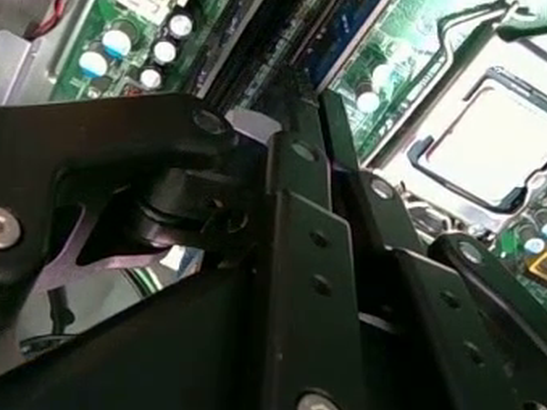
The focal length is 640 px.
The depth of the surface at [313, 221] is 101 millimeters.
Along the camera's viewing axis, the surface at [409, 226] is 124 millimeters out.
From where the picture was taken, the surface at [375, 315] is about 105 millimeters away.
